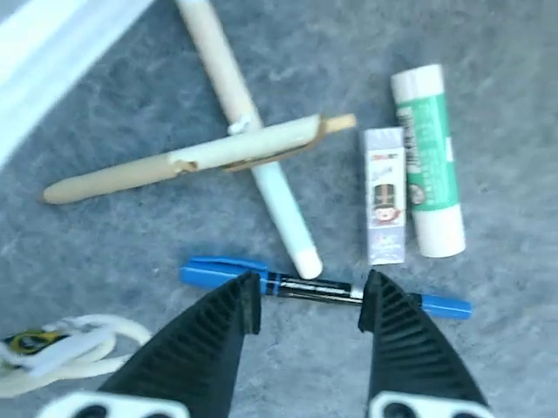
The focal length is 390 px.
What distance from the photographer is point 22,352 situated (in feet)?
0.600

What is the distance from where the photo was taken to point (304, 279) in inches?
7.35

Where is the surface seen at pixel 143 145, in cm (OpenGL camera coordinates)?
(-6.6, 2.9, -17.8)

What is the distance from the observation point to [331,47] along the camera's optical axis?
6.80 inches

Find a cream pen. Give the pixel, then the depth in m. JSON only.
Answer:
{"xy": [149, 170], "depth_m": 0.168}

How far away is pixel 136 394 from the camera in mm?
78

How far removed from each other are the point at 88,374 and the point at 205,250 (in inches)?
3.43

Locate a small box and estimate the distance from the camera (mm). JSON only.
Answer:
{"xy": [384, 196], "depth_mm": 170}

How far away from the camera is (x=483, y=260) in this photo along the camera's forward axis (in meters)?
0.193

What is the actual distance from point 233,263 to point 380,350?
0.103 meters

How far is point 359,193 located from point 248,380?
0.364 ft

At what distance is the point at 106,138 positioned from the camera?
17.7 centimetres

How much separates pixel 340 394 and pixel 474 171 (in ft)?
0.430

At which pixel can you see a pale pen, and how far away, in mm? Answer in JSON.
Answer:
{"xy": [279, 200], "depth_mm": 176}

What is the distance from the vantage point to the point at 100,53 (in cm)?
17.0

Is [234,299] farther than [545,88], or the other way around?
[545,88]

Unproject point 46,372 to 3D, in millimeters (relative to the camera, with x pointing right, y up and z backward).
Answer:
(-115, -77, -185)

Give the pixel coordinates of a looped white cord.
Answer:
(71, 349)

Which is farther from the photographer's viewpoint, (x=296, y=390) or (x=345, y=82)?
(x=296, y=390)

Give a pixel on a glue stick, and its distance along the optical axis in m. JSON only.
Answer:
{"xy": [427, 157], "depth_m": 0.165}

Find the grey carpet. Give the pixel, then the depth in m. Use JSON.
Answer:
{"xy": [506, 367], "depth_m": 0.204}

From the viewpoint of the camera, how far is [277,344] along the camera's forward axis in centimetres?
19.9

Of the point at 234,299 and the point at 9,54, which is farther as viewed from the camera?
the point at 9,54
